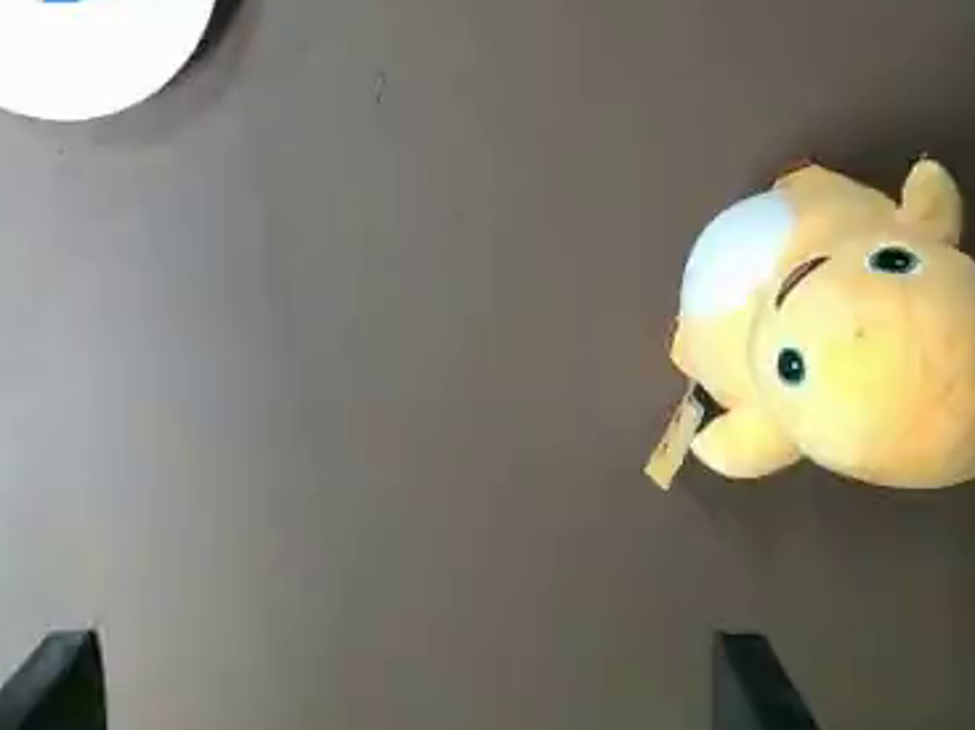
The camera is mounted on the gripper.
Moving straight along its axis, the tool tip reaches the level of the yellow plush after 25.5 centimeters.
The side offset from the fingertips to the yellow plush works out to 16.0 centimeters to the right.
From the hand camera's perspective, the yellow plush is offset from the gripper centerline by 0.1 centimeters up.
